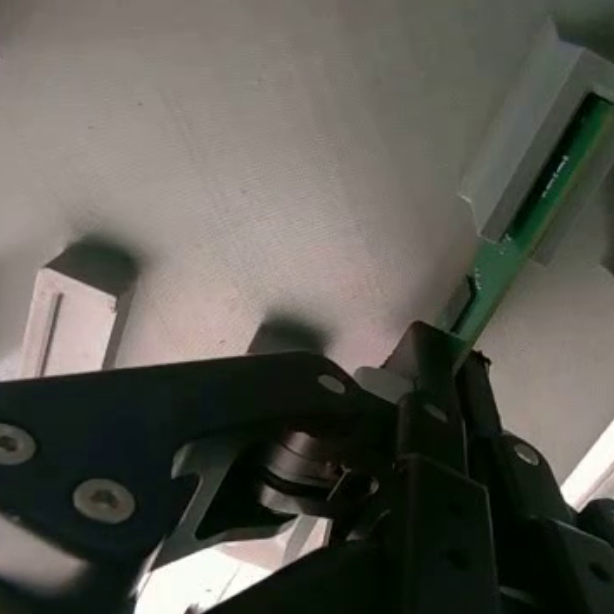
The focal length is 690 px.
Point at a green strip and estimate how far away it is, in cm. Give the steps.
Pixel: (498, 262)
Endpoints: (453, 332), (603, 99)
Apparent size = √((603 − 453)² + (332 − 99)²) = 277 px
True size ≈ 5.8 cm
Distance = focal length × true size / apparent size = 690 × 5.8 / 277 = 14.4 cm
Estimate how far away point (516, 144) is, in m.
0.13
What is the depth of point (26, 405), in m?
0.08
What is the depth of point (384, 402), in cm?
12.5
